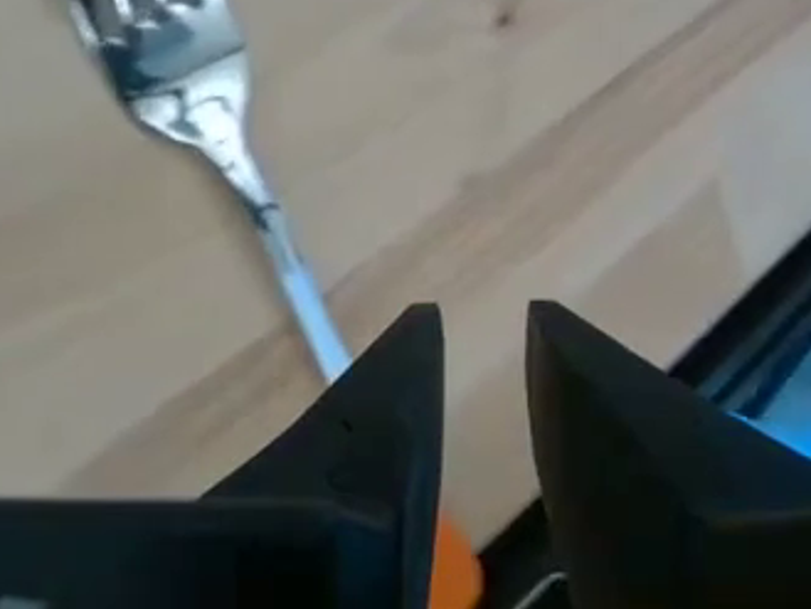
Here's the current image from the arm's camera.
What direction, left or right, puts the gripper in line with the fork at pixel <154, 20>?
left

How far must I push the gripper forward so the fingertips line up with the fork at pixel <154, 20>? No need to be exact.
around 5 centimeters

